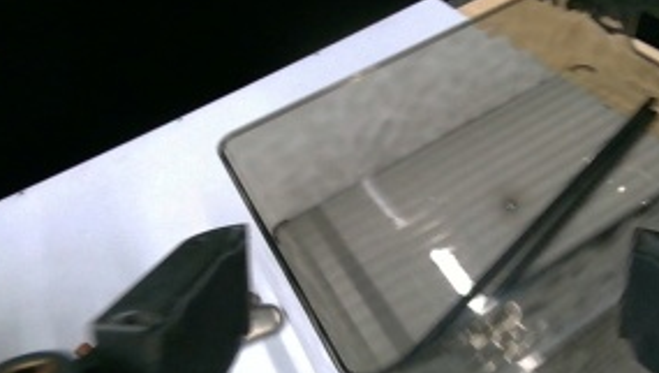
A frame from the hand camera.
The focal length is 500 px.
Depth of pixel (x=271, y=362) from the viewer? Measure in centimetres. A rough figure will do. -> That's 26 centimetres.
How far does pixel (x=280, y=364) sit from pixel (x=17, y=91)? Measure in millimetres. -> Straight line: 1112 millimetres.
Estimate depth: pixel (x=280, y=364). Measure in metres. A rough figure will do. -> 0.26 metres or so.
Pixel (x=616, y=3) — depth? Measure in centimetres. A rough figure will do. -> Estimated at 30 centimetres.
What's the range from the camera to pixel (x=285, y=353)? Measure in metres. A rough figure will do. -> About 0.26 metres from the camera.
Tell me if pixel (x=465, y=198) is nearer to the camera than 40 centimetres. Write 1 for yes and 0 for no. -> 1
